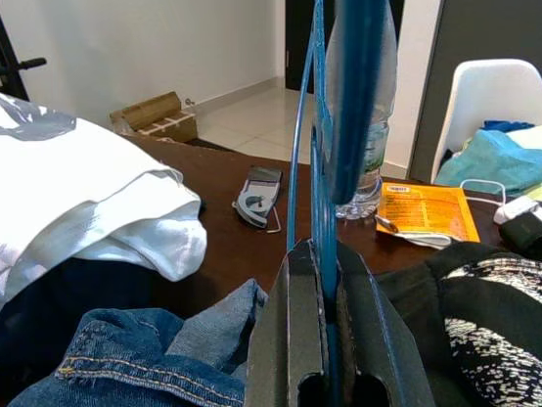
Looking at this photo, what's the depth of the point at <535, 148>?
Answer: The camera sees the point at <535, 148> at a depth of 89.1 cm.
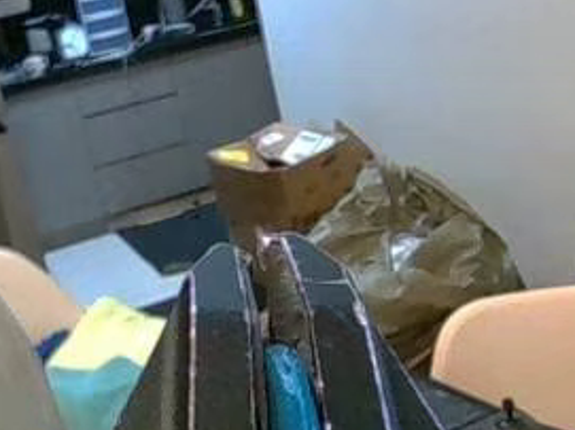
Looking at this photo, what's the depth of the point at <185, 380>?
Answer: The camera sees the point at <185, 380> at a depth of 7.9 cm.
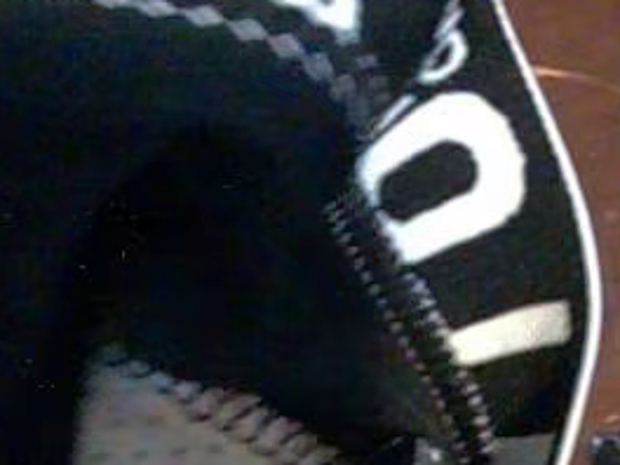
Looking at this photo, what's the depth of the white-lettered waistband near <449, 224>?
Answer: The camera sees the white-lettered waistband near <449, 224> at a depth of 10.9 cm.
